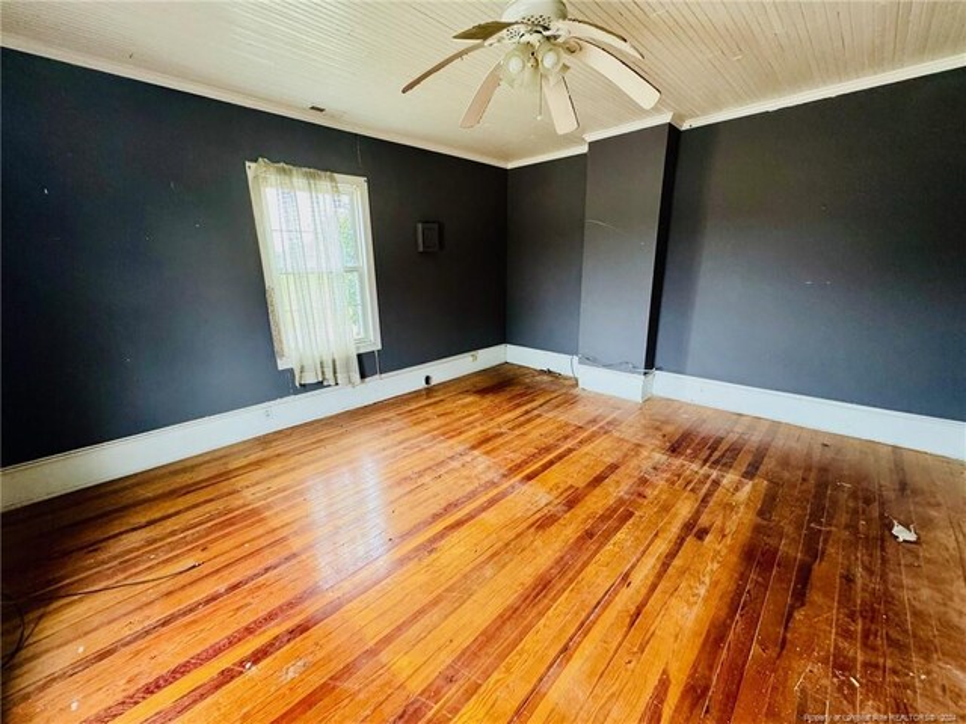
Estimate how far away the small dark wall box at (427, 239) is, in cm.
434.4
